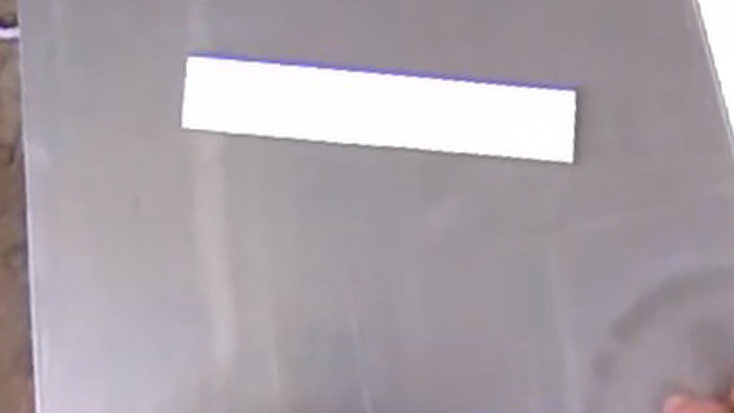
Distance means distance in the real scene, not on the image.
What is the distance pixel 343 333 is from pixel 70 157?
0.123m

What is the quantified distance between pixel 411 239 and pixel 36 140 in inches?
5.80

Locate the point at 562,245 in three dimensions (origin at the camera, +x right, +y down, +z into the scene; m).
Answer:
(0.076, 0.015, 0.490)

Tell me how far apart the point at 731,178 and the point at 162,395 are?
233mm

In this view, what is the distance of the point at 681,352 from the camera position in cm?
48.6

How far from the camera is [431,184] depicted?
490 mm

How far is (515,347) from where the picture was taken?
0.487m

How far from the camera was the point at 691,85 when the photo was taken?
0.499 m

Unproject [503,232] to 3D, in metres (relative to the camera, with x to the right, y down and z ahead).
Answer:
(0.053, 0.010, 0.490)

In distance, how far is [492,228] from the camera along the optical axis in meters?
0.490

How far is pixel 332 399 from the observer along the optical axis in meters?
0.481

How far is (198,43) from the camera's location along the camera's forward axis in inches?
19.40

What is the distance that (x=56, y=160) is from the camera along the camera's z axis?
48.4cm

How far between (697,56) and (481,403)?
0.525 ft

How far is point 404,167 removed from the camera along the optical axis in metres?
0.490

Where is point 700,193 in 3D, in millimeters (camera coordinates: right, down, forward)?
(129, -5, 491)

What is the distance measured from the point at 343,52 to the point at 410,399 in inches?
5.35

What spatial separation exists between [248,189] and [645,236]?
0.153 meters
